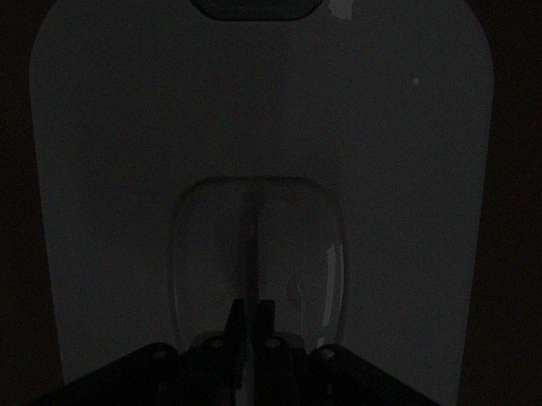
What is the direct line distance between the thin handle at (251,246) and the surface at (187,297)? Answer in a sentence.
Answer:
The distance separating the thin handle at (251,246) and the surface at (187,297) is roughly 5.4 cm.
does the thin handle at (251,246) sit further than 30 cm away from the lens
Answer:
nope
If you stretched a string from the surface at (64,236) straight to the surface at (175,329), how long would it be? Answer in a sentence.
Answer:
The real-world distance between the surface at (64,236) and the surface at (175,329) is approximately 8.3 cm.
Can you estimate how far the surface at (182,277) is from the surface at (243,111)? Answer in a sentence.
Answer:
As the crow flies, the surface at (243,111) to the surface at (182,277) is 10.0 cm.
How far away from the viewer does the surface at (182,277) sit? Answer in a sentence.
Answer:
The surface at (182,277) has a depth from the camera of 19.1 cm.
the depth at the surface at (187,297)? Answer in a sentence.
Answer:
The depth at the surface at (187,297) is 19.3 cm.
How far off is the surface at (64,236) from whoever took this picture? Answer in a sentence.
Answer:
The camera sees the surface at (64,236) at a depth of 18.5 cm.
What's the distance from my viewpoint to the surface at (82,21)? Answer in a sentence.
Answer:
In camera coordinates, the surface at (82,21) has a depth of 16.2 cm.
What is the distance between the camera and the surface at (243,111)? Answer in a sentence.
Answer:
The depth of the surface at (243,111) is 17.4 cm.
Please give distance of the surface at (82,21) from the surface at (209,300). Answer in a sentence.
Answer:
Taking depth into account, the surface at (82,21) and the surface at (209,300) are 16.1 cm apart.
